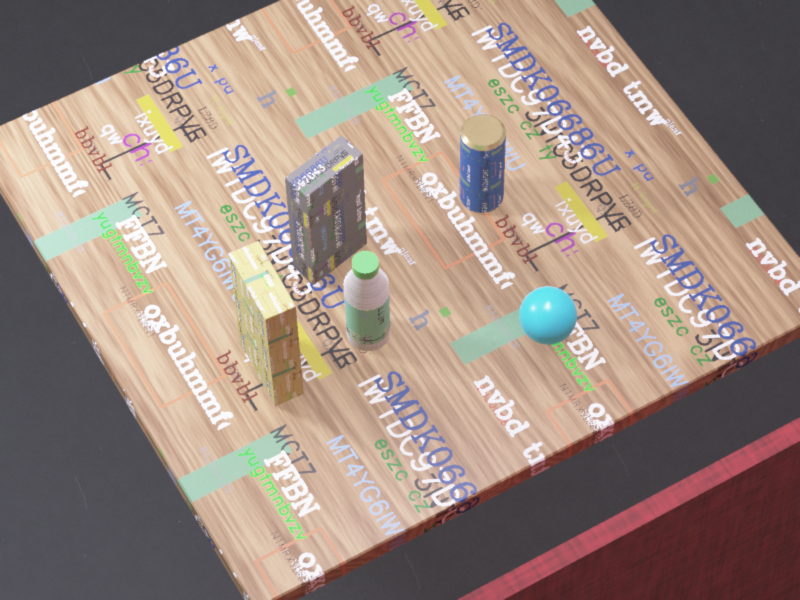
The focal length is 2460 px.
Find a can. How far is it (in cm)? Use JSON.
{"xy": [482, 163], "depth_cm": 285.1}
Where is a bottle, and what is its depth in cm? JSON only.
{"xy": [367, 303], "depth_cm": 275.3}
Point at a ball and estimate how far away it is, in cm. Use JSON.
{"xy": [548, 315], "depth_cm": 278.8}
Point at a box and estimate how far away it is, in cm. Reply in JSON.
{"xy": [266, 323], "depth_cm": 265.1}
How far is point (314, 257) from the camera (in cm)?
284.3
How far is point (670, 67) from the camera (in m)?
3.954
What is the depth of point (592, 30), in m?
3.091
